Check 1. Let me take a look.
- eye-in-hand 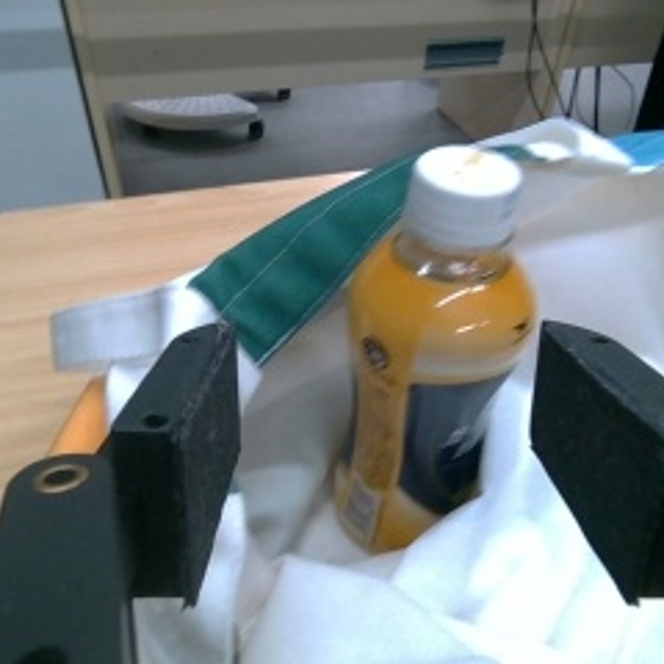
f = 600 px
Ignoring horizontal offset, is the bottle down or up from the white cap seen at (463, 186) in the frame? down
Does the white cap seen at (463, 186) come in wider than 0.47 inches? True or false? true
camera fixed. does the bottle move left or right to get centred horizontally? left
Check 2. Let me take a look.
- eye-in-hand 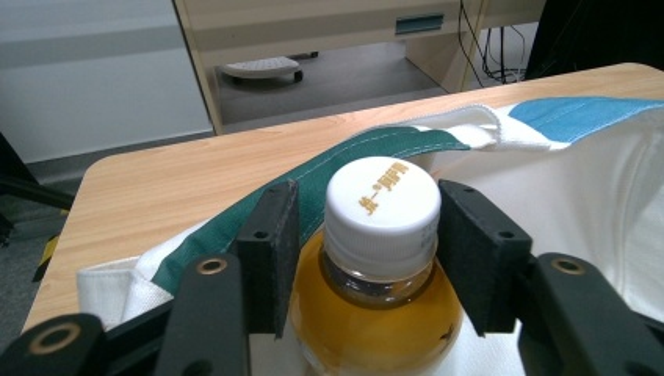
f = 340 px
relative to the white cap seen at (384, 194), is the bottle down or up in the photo down
